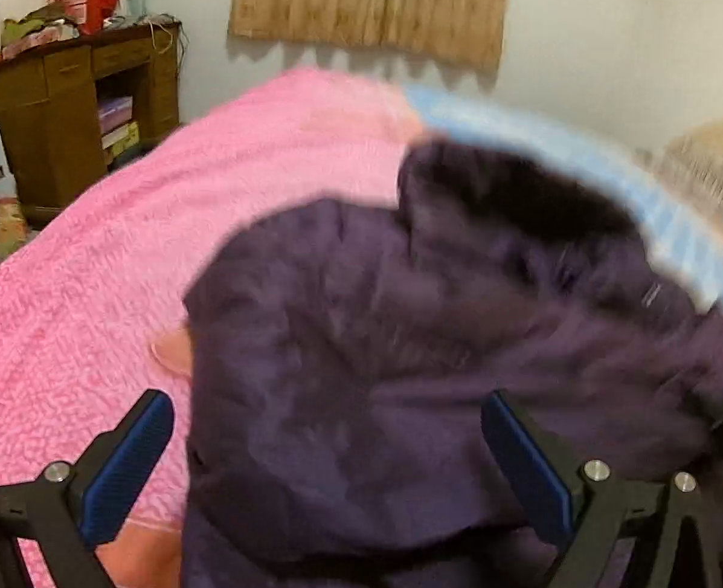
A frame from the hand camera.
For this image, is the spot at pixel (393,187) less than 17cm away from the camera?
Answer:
No
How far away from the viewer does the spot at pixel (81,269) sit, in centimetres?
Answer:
About 20.8cm
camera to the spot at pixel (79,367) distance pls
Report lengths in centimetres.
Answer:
About 15.6cm
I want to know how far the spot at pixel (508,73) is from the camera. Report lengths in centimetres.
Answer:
About 165.5cm
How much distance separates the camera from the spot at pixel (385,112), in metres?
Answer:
About 0.686m
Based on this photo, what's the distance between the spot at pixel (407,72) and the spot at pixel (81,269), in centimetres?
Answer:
About 194.4cm
